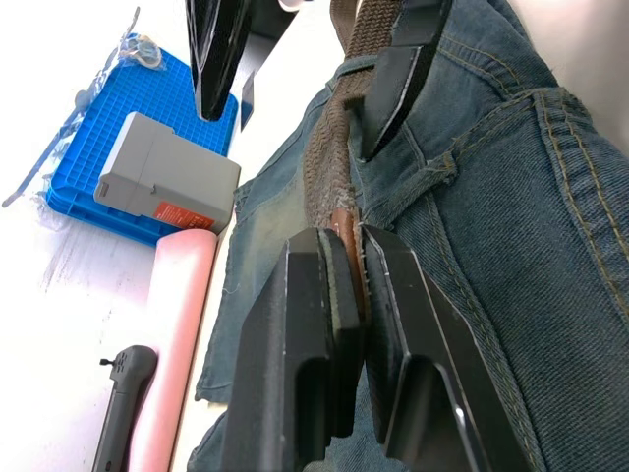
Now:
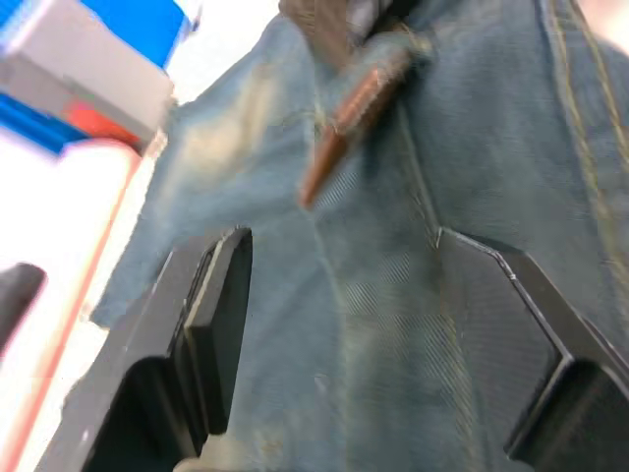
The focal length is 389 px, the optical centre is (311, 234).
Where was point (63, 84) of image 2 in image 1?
[152, 190]
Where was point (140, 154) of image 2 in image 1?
[220, 237]
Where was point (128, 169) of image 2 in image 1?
[212, 252]
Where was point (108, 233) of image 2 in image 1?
[203, 313]
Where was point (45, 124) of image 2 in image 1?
[140, 224]
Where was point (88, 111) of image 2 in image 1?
[174, 208]
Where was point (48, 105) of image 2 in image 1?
[142, 209]
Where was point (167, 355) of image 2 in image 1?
on the gripper
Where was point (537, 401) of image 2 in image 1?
on the gripper
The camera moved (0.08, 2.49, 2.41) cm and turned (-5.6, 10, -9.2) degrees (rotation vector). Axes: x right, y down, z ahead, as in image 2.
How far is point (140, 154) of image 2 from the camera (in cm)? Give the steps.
Match in image 1: (220, 237)
Lens distortion: small
Corrected for the turn = (220, 237) rotated by (5.6, -10, 9.2) degrees = (148, 177)
Disparity in y = 177 - 154 = 23 px
Pixels from centre = 177 - 234 = -57 px
Depth = (focal length * move down - pixels from centre * move ahead) / disparity = (389 * 2.49 - (-57) * 2.41) / 23 = (968.61 - (-137.37)) / 23 = 1105.98 / 23 = 48.1 cm
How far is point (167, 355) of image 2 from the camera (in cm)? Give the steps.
Match in image 1: it moves with the camera, so can't triangulate
Estimated depth: about 5.7 cm
